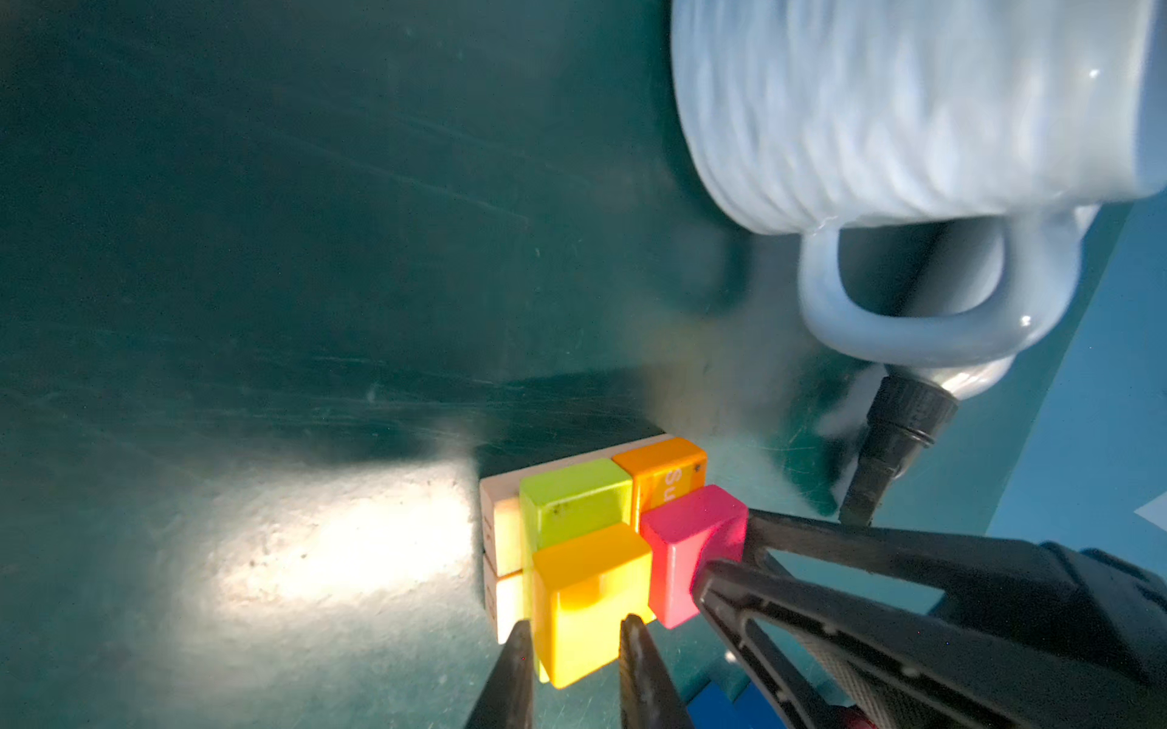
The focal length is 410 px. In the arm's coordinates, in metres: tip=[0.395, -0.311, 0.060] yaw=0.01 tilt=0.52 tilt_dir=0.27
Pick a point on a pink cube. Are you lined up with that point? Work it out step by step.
Pink cube: pixel (695, 530)
Going straight down, the gripper lands at: (557, 617)
Error right in the picture ≈ 0.046 m
Error up in the picture ≈ 0.007 m
Picture right, in the arm's axes = (cos(yaw), sin(yaw)) = (cos(0.01), sin(0.01)) = (1.000, 0.010)
Picture up, in the arm's axes = (-sin(yaw), cos(yaw)) = (-0.010, 1.000)
Move = error right · picture right + error up · picture up = 0.046 · (1.000, 0.010) + 0.007 · (-0.010, 1.000) = (0.046, 0.007) m
Goal = tip + move = (0.395, -0.311) + (0.046, 0.007) = (0.441, -0.304) m
Distance to move = √(0.046² + 0.007²) = 0.047 m
Lined up (within 0.02 m)? 0.047 ≥ 0.02, so no
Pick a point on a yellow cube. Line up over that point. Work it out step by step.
Yellow cube: pixel (593, 573)
Going straight down, the gripper lands at: (557, 617)
Error right in the picture ≈ 0.011 m
Error up in the picture ≈ 0.007 m
Picture right, in the arm's axes = (cos(yaw), sin(yaw)) = (cos(0.01), sin(0.01)) = (1.000, 0.010)
Picture up, in the arm's axes = (-sin(yaw), cos(yaw)) = (-0.010, 1.000)
Move = error right · picture right + error up · picture up = 0.011 · (1.000, 0.010) + 0.007 · (-0.010, 1.000) = (0.011, 0.007) m
Goal = tip + move = (0.395, -0.311) + (0.011, 0.007) = (0.406, -0.304) m
Distance to move = √(0.011² + 0.007²) = 0.013 m
Already lined up (within 0.02 m)? 0.013 < 0.02, so yes
